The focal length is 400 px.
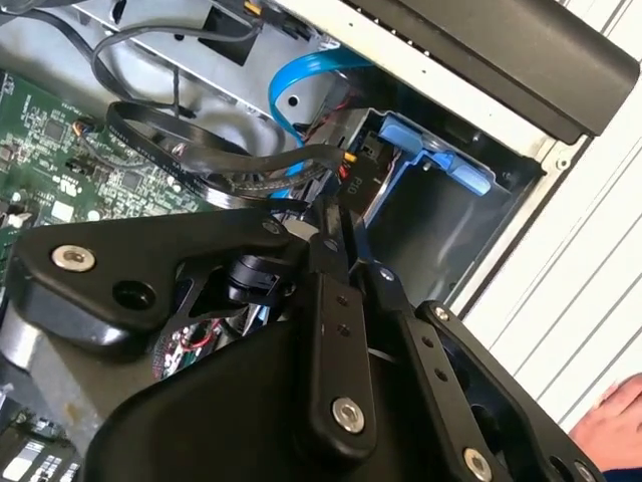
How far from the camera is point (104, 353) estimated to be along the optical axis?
68 mm

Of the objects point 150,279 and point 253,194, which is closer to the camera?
point 150,279

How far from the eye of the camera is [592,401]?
0.390 m

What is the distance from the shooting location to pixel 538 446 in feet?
0.262

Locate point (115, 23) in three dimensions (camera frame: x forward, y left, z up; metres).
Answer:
(0.184, 0.095, 0.101)

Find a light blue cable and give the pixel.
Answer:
(300, 74)

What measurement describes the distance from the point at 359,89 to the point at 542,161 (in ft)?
0.240

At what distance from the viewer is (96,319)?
2.55 inches

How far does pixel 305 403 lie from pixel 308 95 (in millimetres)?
164

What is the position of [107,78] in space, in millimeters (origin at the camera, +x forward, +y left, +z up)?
(269, 145, 110)

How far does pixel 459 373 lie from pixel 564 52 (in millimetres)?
111

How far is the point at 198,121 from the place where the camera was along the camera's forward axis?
28.2 cm

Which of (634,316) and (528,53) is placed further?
(634,316)

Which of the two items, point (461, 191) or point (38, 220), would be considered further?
point (38, 220)

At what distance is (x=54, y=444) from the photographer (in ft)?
1.113

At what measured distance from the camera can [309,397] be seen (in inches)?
2.58

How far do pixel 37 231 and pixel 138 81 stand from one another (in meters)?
0.243

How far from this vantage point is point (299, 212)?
0.154 m
